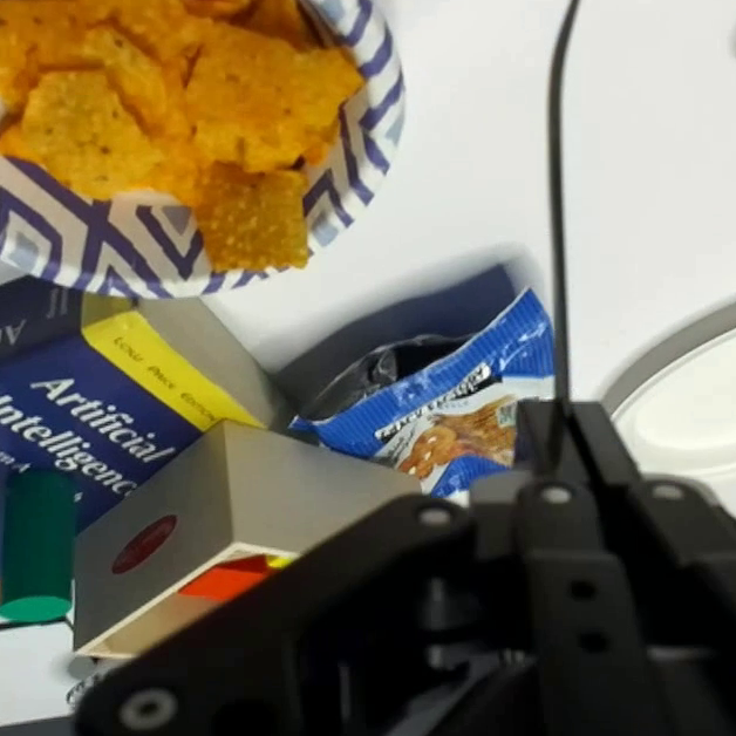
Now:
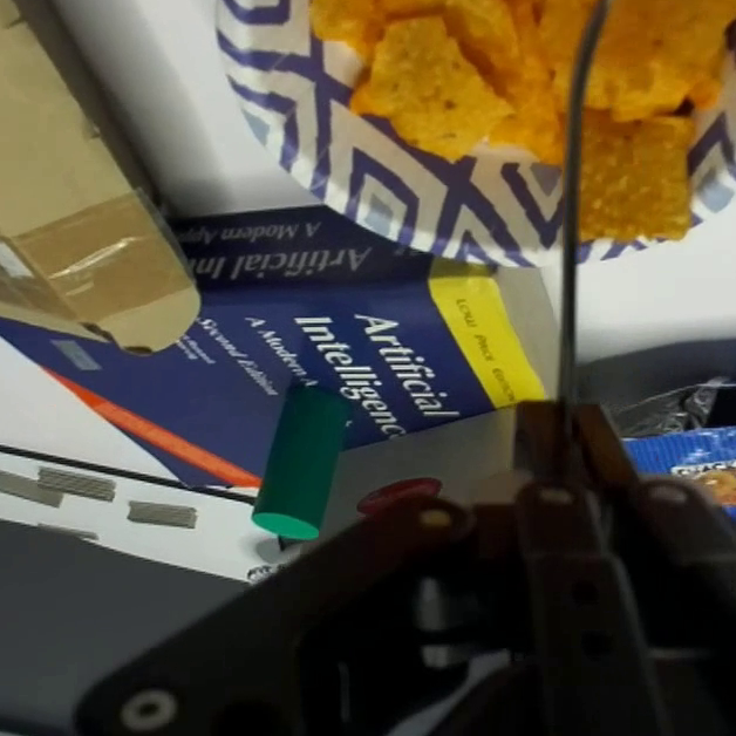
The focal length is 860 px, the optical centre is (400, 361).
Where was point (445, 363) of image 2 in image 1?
[136, 404]
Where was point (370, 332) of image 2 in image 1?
[53, 396]
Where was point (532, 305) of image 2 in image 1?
[193, 328]
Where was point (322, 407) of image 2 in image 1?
[42, 488]
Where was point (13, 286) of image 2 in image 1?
out of view
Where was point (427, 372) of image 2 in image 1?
[124, 418]
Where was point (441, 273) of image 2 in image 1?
[90, 320]
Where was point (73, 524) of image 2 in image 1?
out of view
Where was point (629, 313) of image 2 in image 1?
[295, 313]
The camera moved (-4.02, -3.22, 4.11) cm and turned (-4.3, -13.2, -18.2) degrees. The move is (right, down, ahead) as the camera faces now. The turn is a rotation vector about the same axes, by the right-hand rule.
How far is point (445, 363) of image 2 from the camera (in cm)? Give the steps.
Match in image 1: (136, 404)
Lens distortion: small
Corrected for the turn = (136, 404) rotated by (4.3, 13.2, 18.2) degrees = (348, 289)
Disparity in x = 348 - 445 = -97 px
Pixels from centre = 348 - 400 = -52 px
Depth = (focal length × move right - pixels from centre × move ahead) / disparity = (860 × (-4.02) - (-52) × 4.11) / (-97) = (-3457.2 - (-213.72)) / (-97) = -3243.48 / (-97) = 33.4 cm
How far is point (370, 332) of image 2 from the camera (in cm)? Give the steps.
Match in image 1: (53, 396)
Lens distortion: small
Corrected for the turn = (53, 396) rotated by (4.3, 13.2, 18.2) degrees = (279, 258)
Disparity in x = 279 - 370 = -91 px
Pixels from centre = 279 - 400 = -121 px
Depth = (focal length × move right - pixels from centre × move ahead) / disparity = (860 × (-4.02) - (-121) × 4.11) / (-91) = (-3457.2 - (-497.31)) / (-91) = -2959.89 / (-91) = 32.5 cm
